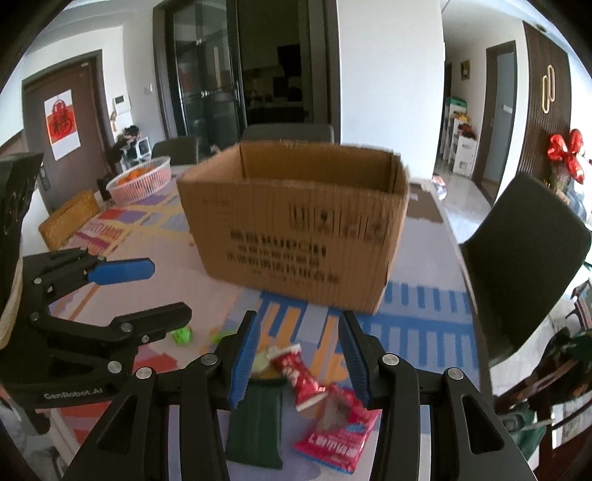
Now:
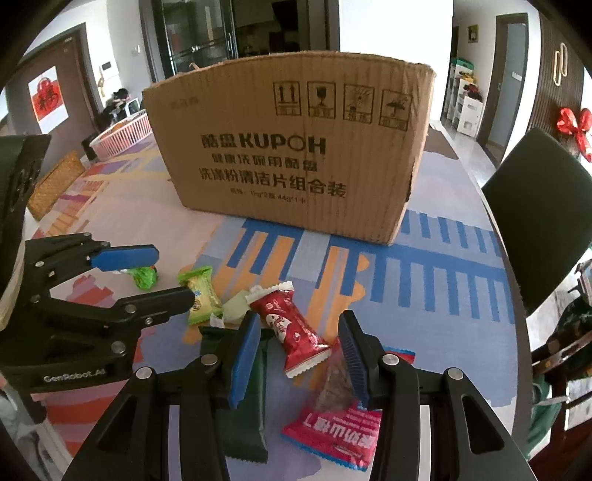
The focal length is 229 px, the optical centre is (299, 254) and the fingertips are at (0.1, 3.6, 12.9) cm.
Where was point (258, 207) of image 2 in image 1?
[272, 284]
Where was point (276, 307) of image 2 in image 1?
[289, 363]
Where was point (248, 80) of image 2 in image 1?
[269, 199]
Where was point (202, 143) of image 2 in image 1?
[231, 235]
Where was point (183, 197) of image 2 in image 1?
[208, 268]
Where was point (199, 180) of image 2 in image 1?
[226, 260]
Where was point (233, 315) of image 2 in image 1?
[258, 367]
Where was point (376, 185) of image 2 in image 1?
[362, 277]
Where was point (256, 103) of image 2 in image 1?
[275, 217]
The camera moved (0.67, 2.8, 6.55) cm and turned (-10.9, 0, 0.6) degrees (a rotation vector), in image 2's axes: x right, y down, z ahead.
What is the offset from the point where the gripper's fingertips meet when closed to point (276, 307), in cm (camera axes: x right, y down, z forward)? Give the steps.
Same point in image 1: (289, 363)
Lens distortion: small
Without the rotation = (289, 363) rotated by (10.9, 0, -0.6) degrees = (291, 314)
Shift in x = 291 - 276 = 15 px
Pixels from centre = 291 - 299 = -8 px
Depth = (focal length * move right - pixels from centre * move ahead) / shift = (229 * 0.67 - (-8) * 6.55) / 15 = (153.43 - (-52.4)) / 15 = 205.83 / 15 = 13.7 cm
Right of the camera = (x - centre x) * depth / focal length = (276 - 299) * 13.7 / 229 = -1.4 cm
Down from the camera = (y - centre y) * depth / focal length = (307 - 254) * 13.7 / 229 = 3.2 cm
From the fingertips = (right, down, depth) - fingertips = (-1.4, 3.2, 13.7) - (0.1, 3.6, 12.9) = (-1.5, -0.4, 0.8) cm
Is that point where the fingertips would close? maybe
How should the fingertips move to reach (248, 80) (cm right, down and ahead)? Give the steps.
Same point in image 1: (269, 199)
Lens distortion: too large to triangulate
Depth: about 10.9 cm
Right of the camera: about -3.2 cm
Down from the camera: about -10.9 cm
From the fingertips = (right, down, depth) - fingertips = (-3.2, -10.9, 10.9) - (0.1, 3.6, 12.9) = (-3.3, -14.5, -2.0) cm
Is that point where the fingertips would close? no
